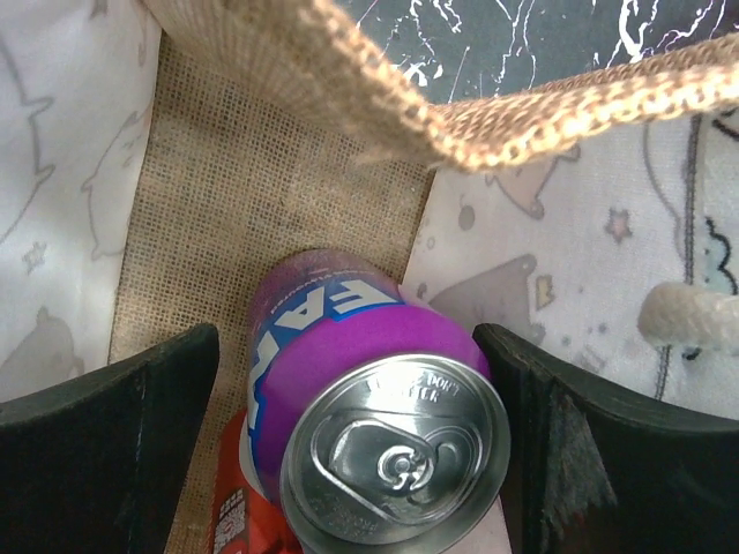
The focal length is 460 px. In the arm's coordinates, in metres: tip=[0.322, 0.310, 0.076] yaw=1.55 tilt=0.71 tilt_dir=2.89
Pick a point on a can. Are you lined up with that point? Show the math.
Can: pixel (387, 381)
Where the gripper would land, going straight down: (345, 332)
Offset right in the image ≈ -0.001 m
Offset up in the image ≈ 0.007 m (measured parallel to the ground, though from here the point appears below the landing spot)
Image right, in the arm's axes = (cos(yaw), sin(yaw)) = (cos(1.55), sin(1.55)) = (0.021, 1.000)
Image up, in the arm's axes = (-sin(yaw), cos(yaw)) = (-1.000, 0.021)
Move = offset right * image right + offset up * image up = -0.001 * (0.021, 1.000) + 0.007 * (-1.000, 0.021) = (-0.007, -0.001) m
New position = tip + move = (0.322, 0.310) + (-0.007, -0.001) = (0.315, 0.309) m
Distance to move = sqrt((-0.007)^2 + (-0.001)^2) = 0.007 m
Lined up (within 0.02 m)? 0.007 < 0.02, so yes
